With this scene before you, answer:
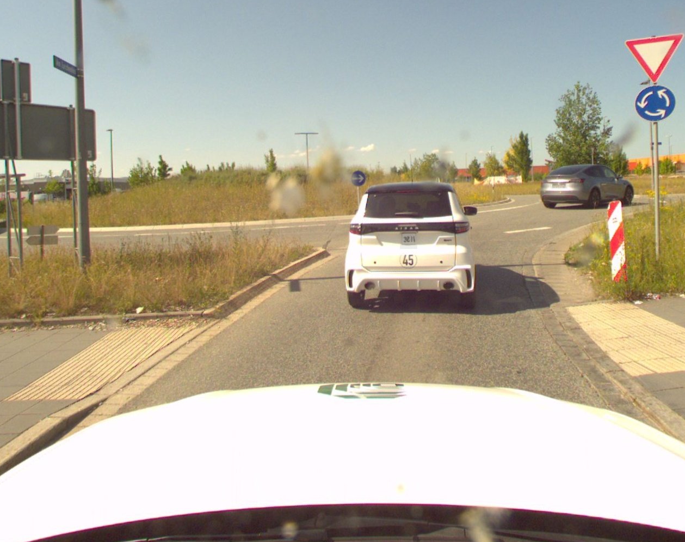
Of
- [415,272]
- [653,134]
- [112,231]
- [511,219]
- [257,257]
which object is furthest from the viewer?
[653,134]

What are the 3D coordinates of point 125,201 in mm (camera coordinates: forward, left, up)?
(23290, 9542, 3103)

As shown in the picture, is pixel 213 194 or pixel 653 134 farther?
pixel 653 134

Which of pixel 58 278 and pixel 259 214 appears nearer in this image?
pixel 58 278

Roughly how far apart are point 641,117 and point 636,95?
358mm

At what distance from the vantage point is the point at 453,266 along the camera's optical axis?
19.4 ft

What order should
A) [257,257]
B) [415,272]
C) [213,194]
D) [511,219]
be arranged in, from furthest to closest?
1. [213,194]
2. [511,219]
3. [257,257]
4. [415,272]

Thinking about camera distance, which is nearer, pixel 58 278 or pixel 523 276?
pixel 58 278

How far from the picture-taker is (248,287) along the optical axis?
7.22 m

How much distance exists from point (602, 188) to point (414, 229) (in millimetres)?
15670

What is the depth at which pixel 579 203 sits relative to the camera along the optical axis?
18306 mm

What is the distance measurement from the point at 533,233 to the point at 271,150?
18164 mm

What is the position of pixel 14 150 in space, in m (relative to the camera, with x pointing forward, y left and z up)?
(8.16, 5.12, 1.88)

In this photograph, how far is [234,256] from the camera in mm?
8355

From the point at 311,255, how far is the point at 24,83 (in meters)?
5.45

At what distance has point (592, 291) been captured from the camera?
6.71 metres

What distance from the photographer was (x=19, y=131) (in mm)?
8208

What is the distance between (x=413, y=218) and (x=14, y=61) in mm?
6777

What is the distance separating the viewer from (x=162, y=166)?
71.5 meters

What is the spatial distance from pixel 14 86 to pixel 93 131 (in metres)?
1.39

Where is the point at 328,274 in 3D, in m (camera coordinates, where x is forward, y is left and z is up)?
(8.33, 0.21, -0.03)

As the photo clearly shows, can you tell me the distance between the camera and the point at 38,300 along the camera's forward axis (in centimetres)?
650

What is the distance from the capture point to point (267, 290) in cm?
747
